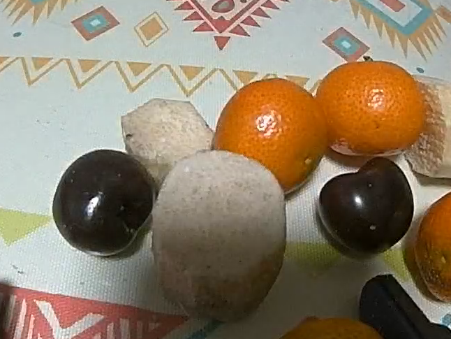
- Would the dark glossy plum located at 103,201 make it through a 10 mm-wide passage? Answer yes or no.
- No
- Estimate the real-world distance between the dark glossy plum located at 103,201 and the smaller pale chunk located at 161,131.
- About 29 mm
